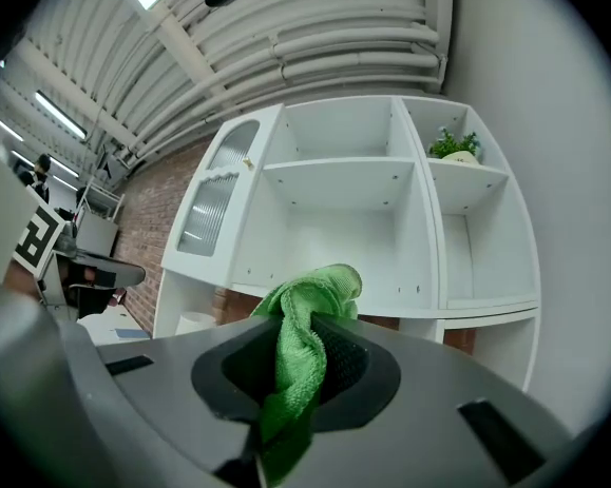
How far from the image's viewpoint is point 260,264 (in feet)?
1.440

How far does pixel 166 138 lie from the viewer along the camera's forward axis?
1218 mm

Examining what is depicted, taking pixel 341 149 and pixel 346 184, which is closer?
pixel 346 184

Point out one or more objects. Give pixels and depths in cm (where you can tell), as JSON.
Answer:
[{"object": "shelf", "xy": [344, 207], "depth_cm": 54.4}, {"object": "small plant", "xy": [455, 143]}, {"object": "green cloth", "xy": [301, 365], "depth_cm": 8.4}]

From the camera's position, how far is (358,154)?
619mm

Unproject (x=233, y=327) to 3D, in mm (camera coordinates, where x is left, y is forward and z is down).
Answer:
(37, 75, 44)

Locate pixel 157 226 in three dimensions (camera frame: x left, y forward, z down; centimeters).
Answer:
(121.3, 102.3, -13.6)

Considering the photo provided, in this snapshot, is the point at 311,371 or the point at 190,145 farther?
the point at 190,145

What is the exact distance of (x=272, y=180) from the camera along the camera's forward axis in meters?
0.451

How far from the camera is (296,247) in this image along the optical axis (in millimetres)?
573

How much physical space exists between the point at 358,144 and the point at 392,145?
16.6 centimetres

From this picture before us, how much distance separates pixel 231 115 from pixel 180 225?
127.0 cm

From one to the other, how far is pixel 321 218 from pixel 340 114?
0.406m

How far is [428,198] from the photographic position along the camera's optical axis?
0.870 feet

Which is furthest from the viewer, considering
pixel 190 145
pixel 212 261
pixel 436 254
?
pixel 190 145

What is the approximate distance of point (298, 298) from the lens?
0.326 feet

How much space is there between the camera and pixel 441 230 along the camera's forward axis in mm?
243

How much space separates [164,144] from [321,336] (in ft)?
7.663
